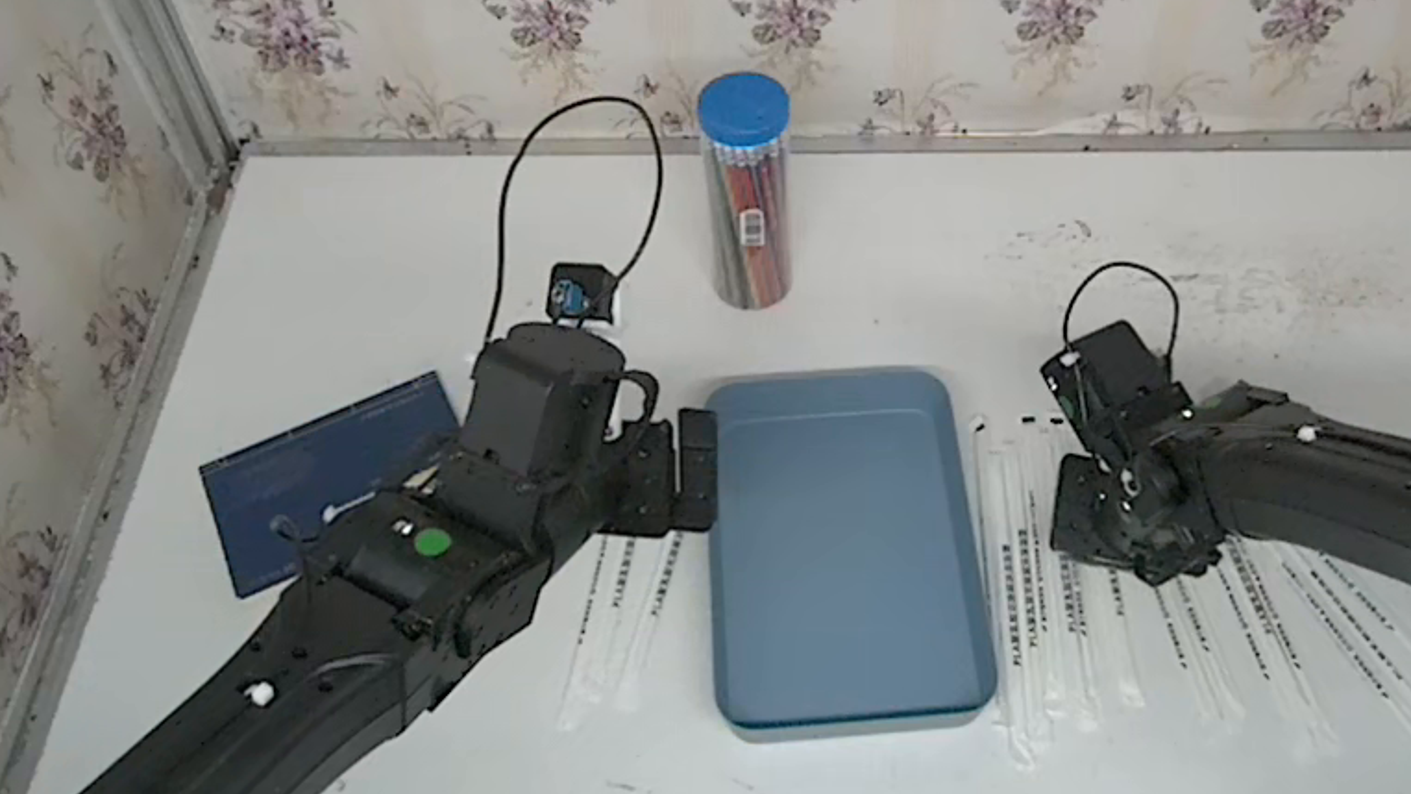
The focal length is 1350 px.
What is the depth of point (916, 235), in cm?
116.9
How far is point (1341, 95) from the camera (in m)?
1.26
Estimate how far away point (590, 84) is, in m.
1.23
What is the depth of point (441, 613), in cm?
54.3
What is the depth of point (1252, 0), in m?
1.18
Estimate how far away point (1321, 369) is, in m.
1.09
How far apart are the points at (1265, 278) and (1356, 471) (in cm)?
55.6
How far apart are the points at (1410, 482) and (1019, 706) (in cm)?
39.4
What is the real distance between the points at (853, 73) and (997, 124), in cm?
14.9
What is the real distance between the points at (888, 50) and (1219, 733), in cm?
62.7
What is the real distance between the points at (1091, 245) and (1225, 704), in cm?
41.2
